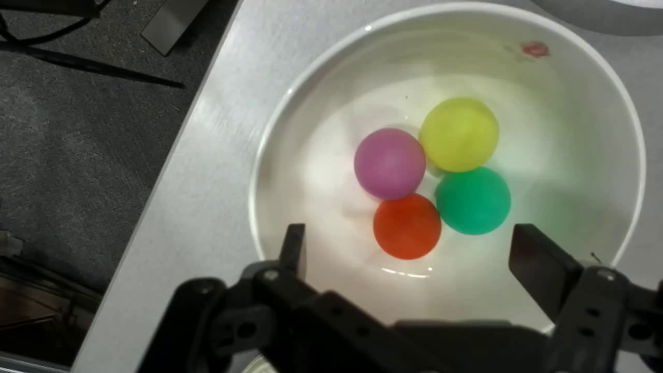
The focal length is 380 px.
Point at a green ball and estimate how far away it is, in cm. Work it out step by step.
Position in the image: (473, 196)
Endpoints: (468, 172), (480, 234)
Apparent size = √((480 - 468)² + (234 - 172)²) = 63 px
Actual size ≈ 3.7 cm
Depth = focal length · actual size / apparent size = 380 · 3.7 / 63 = 22.3 cm
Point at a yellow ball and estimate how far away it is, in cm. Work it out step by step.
Position in the image: (459, 133)
Endpoints: (434, 108), (486, 160)
Apparent size = √((486 - 434)² + (160 - 108)²) = 74 px
Actual size ≈ 4.0 cm
Depth = focal length · actual size / apparent size = 380 · 4.0 / 74 = 20.5 cm
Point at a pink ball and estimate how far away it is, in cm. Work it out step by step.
Position in the image: (390, 157)
Endpoints: (354, 163), (425, 163)
Apparent size = 425 - 354 = 71 px
Actual size ≈ 4.0 cm
Depth = focal length · actual size / apparent size = 380 · 4.0 / 71 = 21.4 cm
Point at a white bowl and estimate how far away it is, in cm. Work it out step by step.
Position in the image: (438, 52)
Endpoints: (258, 156), (644, 170)
Apparent size = √((644 - 258)² + (170 - 156)²) = 386 px
Actual size ≈ 16.9 cm
Depth = focal length · actual size / apparent size = 380 · 16.9 / 386 = 16.6 cm
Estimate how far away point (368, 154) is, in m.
0.213
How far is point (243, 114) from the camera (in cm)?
23.9
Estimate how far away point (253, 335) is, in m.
0.116
